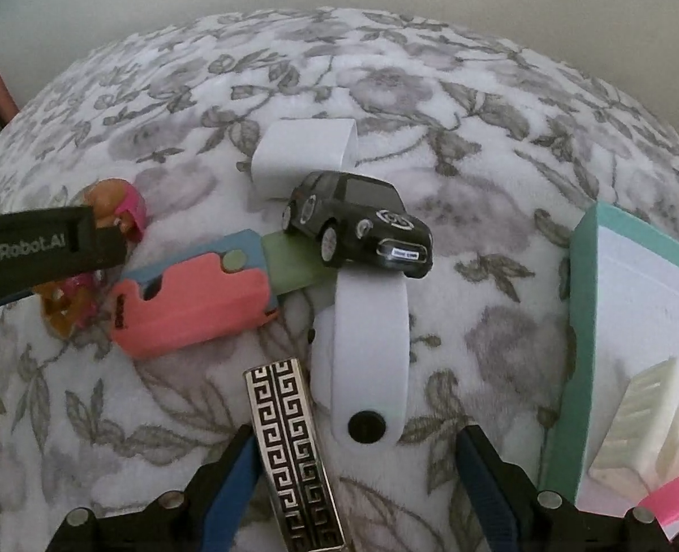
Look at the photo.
(1) Depth estimate for pixel (266, 282), please.
Solution: 0.125 m.
(2) Depth to pixel (461, 320), please.
Solution: 0.133 m.
(3) What's the distance to pixel (400, 185) from the camera position?
Solution: 0.170 m.
(4) Compare pixel (589, 347) with pixel (198, 61): which one is closer to the camera?
Solution: Pixel (589, 347).
(5) Length of the straight line joining pixel (461, 320) and pixel (266, 282)?
Solution: 0.077 m.
(6) Of pixel (250, 227) and pixel (182, 303), which has the smaller depth?
Solution: Pixel (182, 303).
(7) For the log: distance between pixel (198, 61) and pixel (182, 303)?
Solution: 0.298 m.
